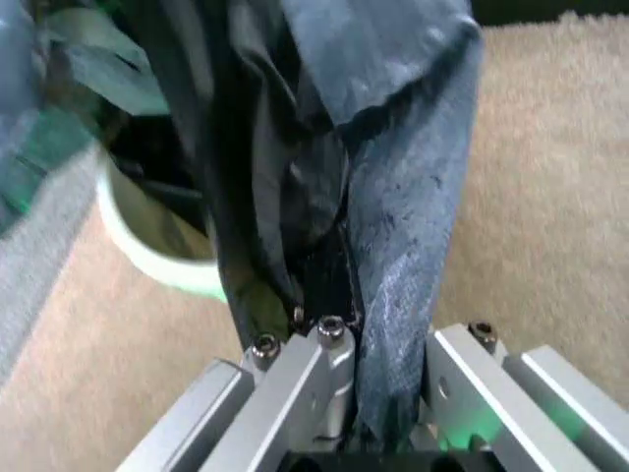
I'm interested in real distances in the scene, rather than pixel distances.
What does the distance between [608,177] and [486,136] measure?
14.0 centimetres

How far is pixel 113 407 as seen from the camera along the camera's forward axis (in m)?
0.463

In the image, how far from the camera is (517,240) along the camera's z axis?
15.08 inches

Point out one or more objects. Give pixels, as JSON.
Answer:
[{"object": "bin", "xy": [148, 250]}]

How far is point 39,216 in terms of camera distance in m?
0.696

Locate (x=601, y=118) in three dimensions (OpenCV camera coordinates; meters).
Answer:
(0.375, -0.116, 0.406)

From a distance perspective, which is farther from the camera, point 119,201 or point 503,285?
point 503,285

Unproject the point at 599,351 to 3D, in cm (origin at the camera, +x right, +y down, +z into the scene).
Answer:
(29.5, 8.6, 32.3)

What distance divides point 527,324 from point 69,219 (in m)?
0.818

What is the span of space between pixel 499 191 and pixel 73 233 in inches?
30.13

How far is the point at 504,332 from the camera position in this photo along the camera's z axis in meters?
0.353

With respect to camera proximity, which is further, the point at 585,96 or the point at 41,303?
the point at 41,303

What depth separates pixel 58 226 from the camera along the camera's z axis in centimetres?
67.0

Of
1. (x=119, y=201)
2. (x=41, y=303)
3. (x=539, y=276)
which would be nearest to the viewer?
(x=119, y=201)

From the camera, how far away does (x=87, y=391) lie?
0.487 metres

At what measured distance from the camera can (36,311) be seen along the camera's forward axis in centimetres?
59.0

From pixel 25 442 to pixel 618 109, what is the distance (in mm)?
907

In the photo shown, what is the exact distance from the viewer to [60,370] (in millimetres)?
519
